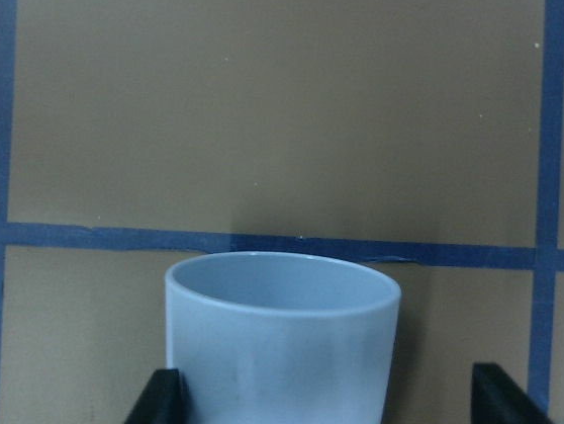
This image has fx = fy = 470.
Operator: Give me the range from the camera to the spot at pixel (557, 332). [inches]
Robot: 7.9 in
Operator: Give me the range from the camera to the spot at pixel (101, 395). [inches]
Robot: 7.9 in
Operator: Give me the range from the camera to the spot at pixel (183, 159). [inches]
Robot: 7.8 in
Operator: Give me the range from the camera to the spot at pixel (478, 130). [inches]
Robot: 7.9 in
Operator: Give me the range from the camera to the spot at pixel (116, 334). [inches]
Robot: 7.8 in
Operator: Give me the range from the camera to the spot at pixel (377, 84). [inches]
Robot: 7.8 in
